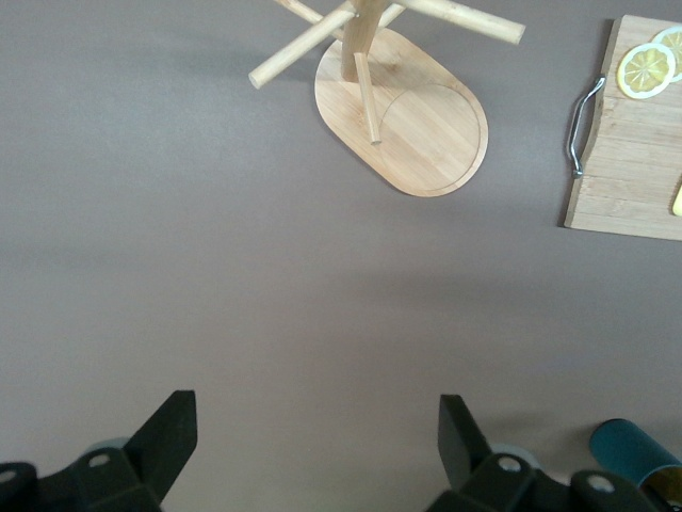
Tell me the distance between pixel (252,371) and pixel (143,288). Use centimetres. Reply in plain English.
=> As the crow flies, pixel (252,371) to pixel (143,288) is 17 cm.
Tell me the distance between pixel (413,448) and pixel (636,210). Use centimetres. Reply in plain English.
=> As the crow flies, pixel (413,448) to pixel (636,210) is 43 cm.
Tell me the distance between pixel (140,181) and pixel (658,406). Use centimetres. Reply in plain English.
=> As the crow flies, pixel (140,181) to pixel (658,406) is 76 cm.
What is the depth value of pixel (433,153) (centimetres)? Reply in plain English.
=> The distance from the camera to pixel (433,153) comes out to 48 cm.
